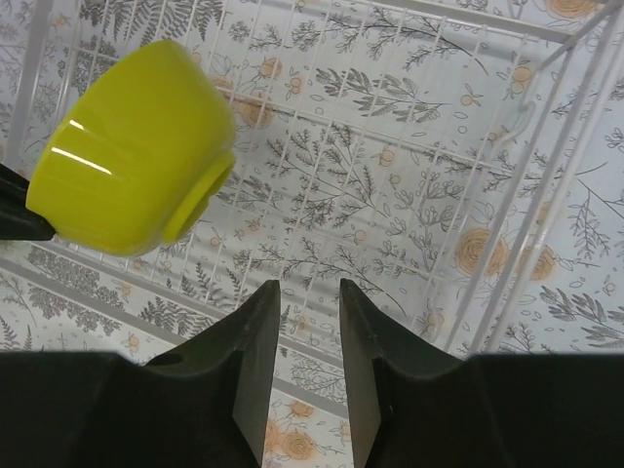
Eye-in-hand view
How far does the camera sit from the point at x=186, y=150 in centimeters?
About 15.9 centimetres

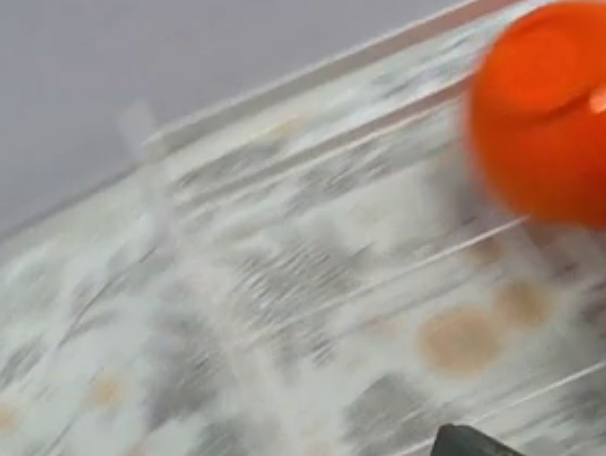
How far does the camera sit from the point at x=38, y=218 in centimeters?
About 53.8 centimetres

